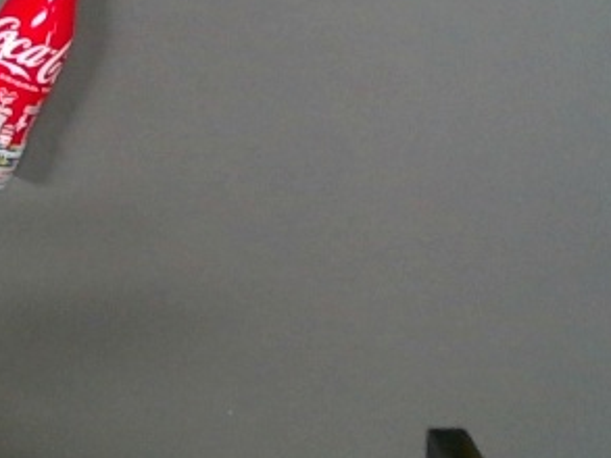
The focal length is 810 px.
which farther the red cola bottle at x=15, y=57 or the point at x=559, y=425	The point at x=559, y=425.
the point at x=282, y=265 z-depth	61.4 cm.
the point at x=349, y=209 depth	60.4 cm.
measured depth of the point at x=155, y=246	59.9 cm.
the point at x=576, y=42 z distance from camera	58.1 cm.
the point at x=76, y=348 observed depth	62.0 cm.
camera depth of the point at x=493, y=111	59.1 cm.
